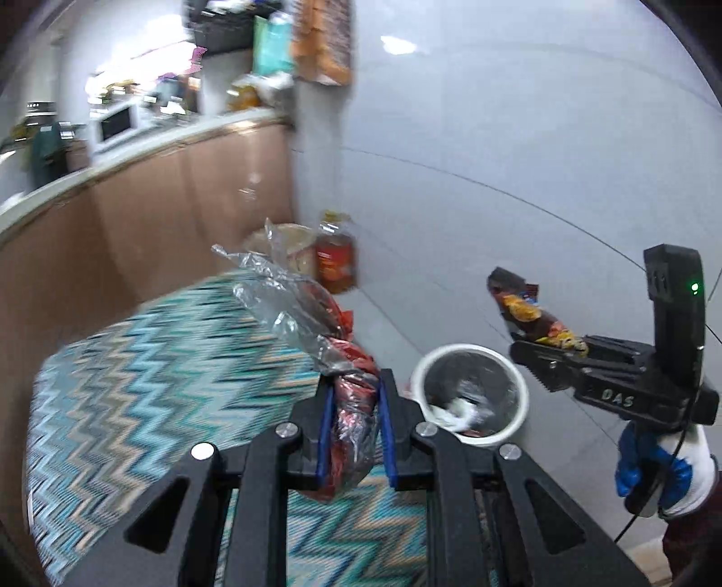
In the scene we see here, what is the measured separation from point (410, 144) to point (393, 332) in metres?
0.660

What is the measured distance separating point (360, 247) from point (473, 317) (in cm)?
59.1

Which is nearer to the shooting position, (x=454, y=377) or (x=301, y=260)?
(x=454, y=377)

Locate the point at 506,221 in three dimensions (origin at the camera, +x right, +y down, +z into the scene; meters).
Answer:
(0.289, -0.159, 0.464)

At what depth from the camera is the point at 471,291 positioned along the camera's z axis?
0.623 m

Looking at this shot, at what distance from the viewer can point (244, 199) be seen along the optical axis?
1087 mm

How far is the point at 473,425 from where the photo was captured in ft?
1.965

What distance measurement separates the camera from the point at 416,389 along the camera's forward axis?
1.704 feet

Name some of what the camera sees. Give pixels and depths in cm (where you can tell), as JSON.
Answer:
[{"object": "bag", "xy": [524, 311], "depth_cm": 16.9}, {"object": "teal zigzag rug", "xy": [171, 384], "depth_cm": 29.5}, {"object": "crumpled clear-and-red plastic wrapper", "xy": [307, 316]}, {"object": "pale tiled floor", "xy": [519, 157], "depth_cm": 37.9}, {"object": "small white bin", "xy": [469, 392], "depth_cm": 61.4}, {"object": "microwave", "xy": [117, 126]}]

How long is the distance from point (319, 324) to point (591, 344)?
219 millimetres

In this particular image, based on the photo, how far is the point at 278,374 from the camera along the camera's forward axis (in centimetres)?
31.5

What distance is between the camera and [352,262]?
3.861 feet

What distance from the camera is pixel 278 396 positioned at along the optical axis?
291 millimetres

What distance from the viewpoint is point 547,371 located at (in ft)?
0.526

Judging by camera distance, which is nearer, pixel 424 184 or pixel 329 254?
pixel 424 184

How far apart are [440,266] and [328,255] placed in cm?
53.4

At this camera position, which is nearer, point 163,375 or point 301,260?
point 163,375

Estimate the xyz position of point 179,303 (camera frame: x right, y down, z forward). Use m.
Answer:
(-0.311, -0.001, 0.414)
